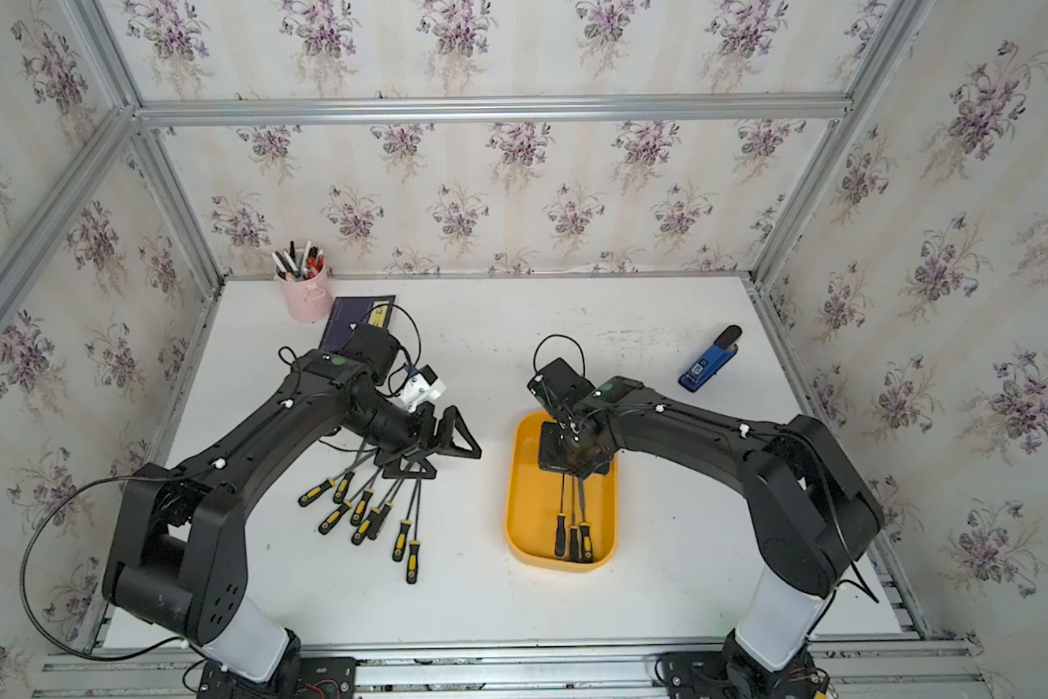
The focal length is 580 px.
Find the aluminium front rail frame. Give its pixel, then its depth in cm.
(908, 684), 76.6 cm
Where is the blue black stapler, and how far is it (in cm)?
(724, 347), 105.7 cm
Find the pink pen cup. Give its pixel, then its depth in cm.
(303, 274), 105.2 cm
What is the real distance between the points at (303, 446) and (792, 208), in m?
1.040
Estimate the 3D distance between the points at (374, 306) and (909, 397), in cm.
92.6
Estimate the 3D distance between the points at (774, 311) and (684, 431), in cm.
81.2
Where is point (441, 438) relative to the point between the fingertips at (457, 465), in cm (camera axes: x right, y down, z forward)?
-1.9, -5.5, -9.0
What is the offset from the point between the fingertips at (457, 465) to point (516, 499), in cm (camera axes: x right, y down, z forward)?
9.1, 8.0, 11.6
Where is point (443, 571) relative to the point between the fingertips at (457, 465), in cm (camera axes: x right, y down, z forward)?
-2.2, 16.5, 4.7
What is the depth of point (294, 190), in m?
1.107
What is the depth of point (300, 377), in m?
0.608
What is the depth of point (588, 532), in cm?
87.3
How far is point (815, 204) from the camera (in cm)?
109.9
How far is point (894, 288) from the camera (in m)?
0.907
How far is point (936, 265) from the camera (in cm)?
84.0
